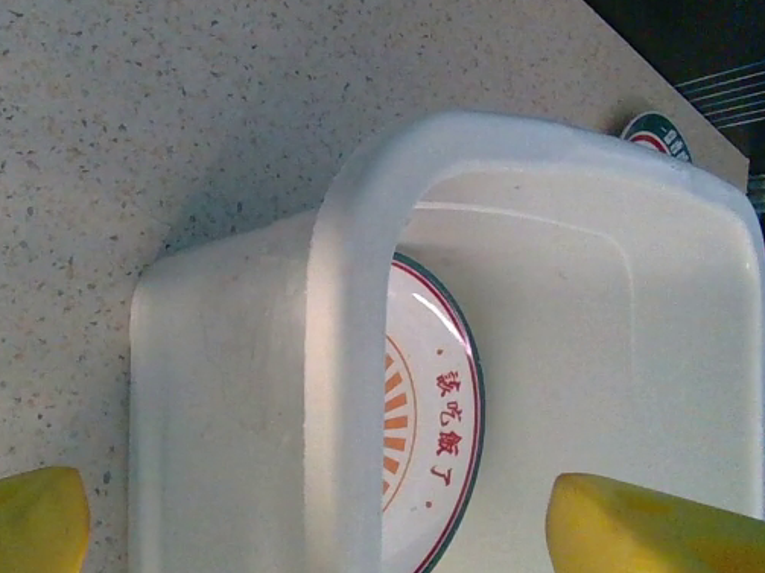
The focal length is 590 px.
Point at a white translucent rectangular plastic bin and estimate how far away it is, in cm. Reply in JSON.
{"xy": [345, 304], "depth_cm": 11.4}
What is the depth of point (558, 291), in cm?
29.5
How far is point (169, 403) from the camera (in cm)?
22.2
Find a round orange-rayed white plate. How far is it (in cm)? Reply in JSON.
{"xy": [437, 424], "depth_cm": 32.2}
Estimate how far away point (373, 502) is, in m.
0.115
